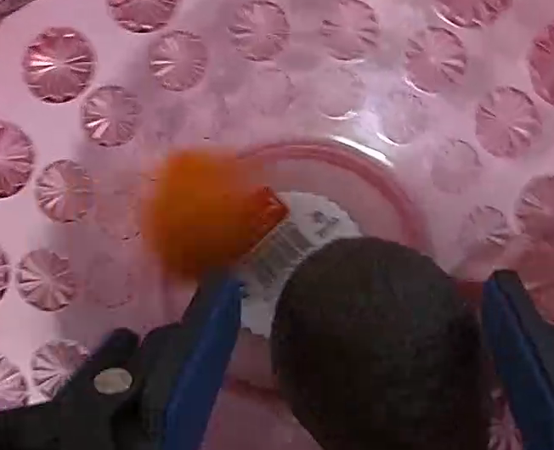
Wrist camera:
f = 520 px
Which is farther from the spot the photo was taken from, the dark avocado at [385, 367] or the spot at pixel [49, 110]? Answer: spot at pixel [49, 110]
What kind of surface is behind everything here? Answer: Clear pinkish plastic with round, bumpy patterns
depth from camera for the spot at pixel [36, 306]
I need it in cm. Number only. Answer: 17.4
From this vantage point, how far off is the spot at pixel [39, 53], in cm? Number only. Answer: 17.7
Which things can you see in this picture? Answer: There is a dark rounded object, a blurry orange object, a white label with a barcode, a patterned pink see-through plastic surface, and black and blue gripper fingers.
What's the range from the camera to the spot at pixel [155, 91], in cm? Number only. Answer: 19.3
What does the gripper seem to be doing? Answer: It seems to be picking up or putting down a dark rounded object at a pink plastic container.
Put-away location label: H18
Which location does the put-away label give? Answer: The put-away label gives location H18.
